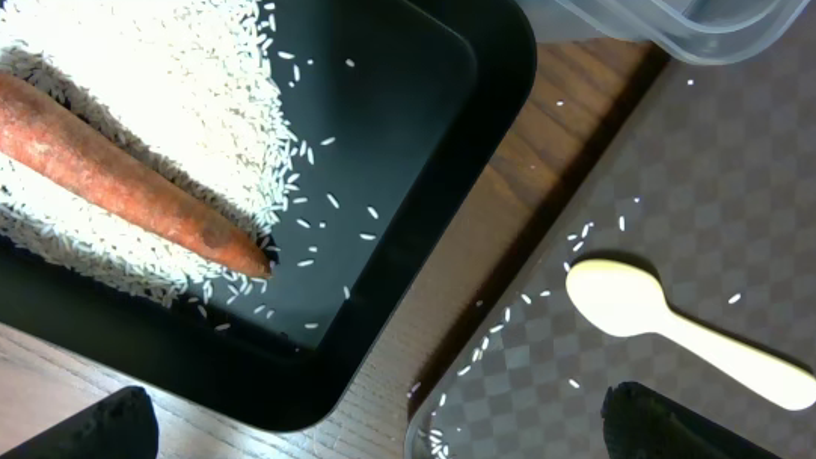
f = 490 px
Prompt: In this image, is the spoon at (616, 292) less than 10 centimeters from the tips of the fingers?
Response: No.

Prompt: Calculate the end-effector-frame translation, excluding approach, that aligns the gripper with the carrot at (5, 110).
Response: Left: 12.8 centimeters, up: 3.8 centimeters.

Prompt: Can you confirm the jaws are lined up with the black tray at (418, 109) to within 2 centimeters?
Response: No.

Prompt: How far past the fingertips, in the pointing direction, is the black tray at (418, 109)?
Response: About 13.8 centimeters.

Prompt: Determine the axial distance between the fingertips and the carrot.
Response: About 9.9 centimeters.

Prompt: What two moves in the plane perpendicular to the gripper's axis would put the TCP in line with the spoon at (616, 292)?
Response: Right: 11.7 centimeters, down: 5.5 centimeters.

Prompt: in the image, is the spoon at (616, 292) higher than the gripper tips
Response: Yes.

